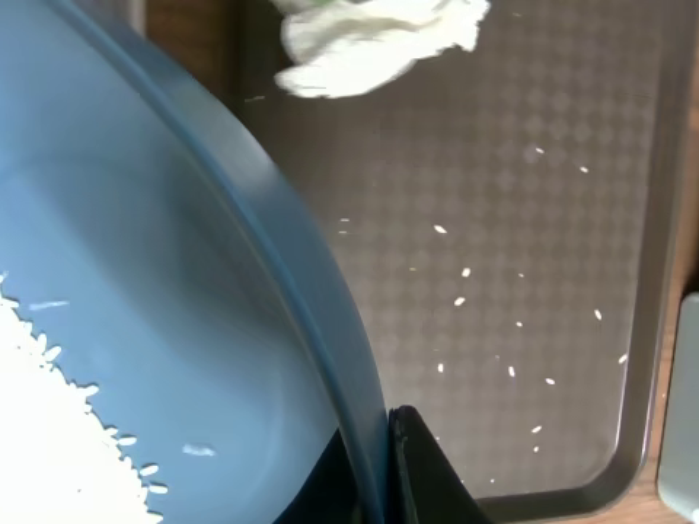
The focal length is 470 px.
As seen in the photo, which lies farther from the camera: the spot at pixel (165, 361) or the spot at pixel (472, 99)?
The spot at pixel (472, 99) is further.
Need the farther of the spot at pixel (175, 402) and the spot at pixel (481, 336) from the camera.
The spot at pixel (481, 336) is further.
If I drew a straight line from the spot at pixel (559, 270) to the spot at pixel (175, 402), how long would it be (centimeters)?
Roughly 26.1 cm in a straight line.
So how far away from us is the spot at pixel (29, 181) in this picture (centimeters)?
12.6 cm, roughly.
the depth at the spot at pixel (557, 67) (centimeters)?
Its depth is about 29.5 cm.
